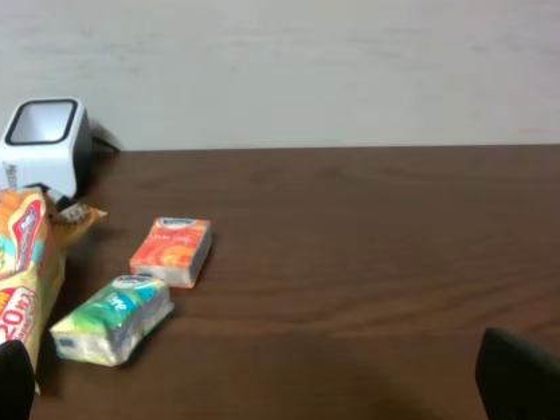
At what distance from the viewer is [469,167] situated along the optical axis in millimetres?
578

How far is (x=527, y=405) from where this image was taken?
0.270ft

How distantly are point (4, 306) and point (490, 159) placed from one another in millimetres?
579

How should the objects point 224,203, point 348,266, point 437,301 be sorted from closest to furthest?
1. point 437,301
2. point 348,266
3. point 224,203

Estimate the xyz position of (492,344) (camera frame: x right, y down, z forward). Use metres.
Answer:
(0.044, 0.028, 0.093)

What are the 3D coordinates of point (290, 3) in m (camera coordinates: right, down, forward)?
(0.012, -0.251, 0.533)

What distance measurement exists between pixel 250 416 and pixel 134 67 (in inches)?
18.08

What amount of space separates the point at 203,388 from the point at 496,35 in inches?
21.59

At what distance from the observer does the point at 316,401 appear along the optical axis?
27.5 cm

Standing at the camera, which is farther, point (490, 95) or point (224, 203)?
point (490, 95)

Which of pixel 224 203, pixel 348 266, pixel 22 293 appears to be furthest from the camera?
pixel 224 203

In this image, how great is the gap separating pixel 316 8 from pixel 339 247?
30.5 cm

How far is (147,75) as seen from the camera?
0.561 metres

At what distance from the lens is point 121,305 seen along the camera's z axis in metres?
0.287

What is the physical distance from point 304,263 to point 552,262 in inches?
8.80

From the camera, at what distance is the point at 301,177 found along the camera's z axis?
1.790ft

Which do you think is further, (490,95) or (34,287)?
(490,95)

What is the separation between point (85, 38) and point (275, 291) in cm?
41.0

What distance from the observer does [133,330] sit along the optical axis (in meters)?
0.288

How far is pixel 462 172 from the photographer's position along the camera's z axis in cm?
56.2

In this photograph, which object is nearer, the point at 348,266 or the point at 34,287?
the point at 34,287

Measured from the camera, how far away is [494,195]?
0.512 metres

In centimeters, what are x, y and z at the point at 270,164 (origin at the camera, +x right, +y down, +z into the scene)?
(-1.3, -6.0, 57.6)
